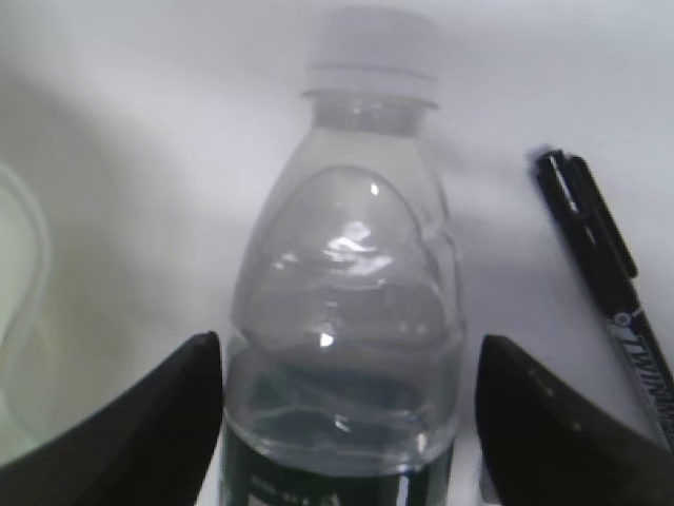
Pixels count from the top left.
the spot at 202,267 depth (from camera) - 0.162 metres.
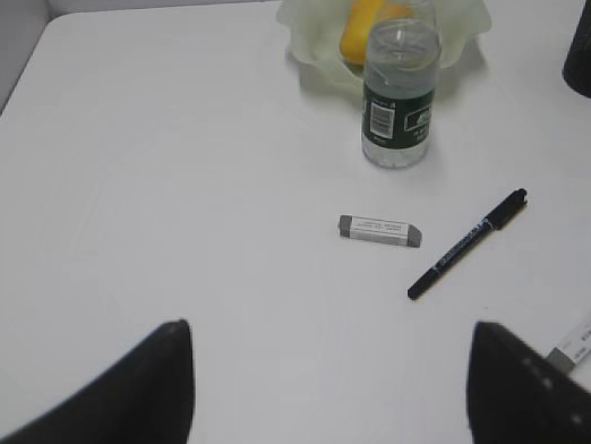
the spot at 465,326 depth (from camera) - 0.386 metres.
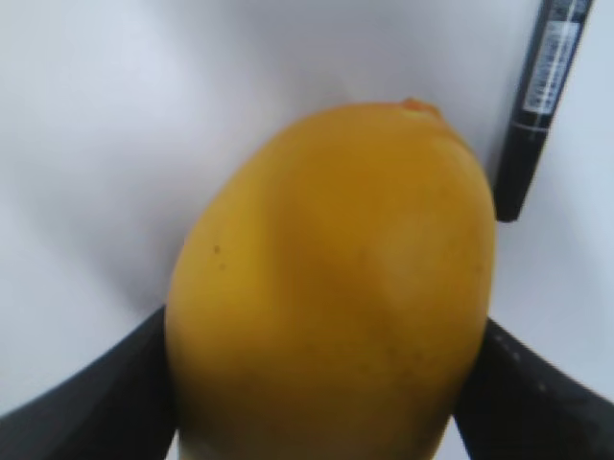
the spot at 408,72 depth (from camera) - 0.119 metres.
